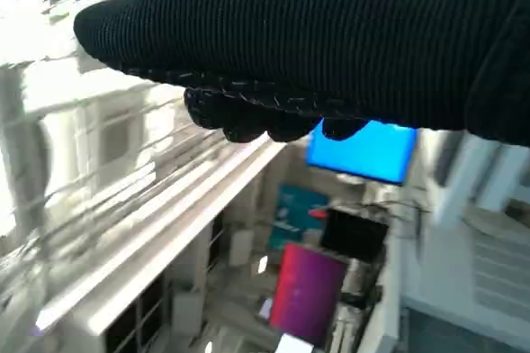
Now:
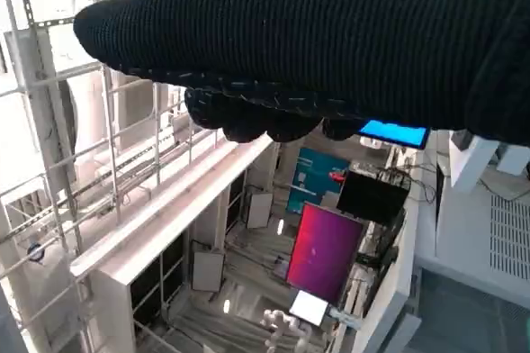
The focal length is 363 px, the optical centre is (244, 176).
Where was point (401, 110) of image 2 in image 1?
on the gripper
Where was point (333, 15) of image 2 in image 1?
on the gripper
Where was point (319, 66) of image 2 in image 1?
on the gripper
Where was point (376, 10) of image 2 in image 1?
on the gripper
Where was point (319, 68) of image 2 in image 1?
on the gripper
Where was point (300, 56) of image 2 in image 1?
on the gripper
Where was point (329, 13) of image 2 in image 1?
on the gripper
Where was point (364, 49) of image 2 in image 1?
on the gripper
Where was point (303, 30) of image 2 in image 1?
on the gripper
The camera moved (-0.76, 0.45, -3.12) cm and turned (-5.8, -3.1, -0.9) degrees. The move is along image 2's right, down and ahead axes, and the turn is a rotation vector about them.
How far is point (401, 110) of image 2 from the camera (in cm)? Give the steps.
In image 1: it moves with the camera, so can't triangulate
Depth by eye ≈ 6.2 cm
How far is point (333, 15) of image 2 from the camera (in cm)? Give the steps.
In image 1: it moves with the camera, so can't triangulate
Depth by eye ≈ 6.0 cm
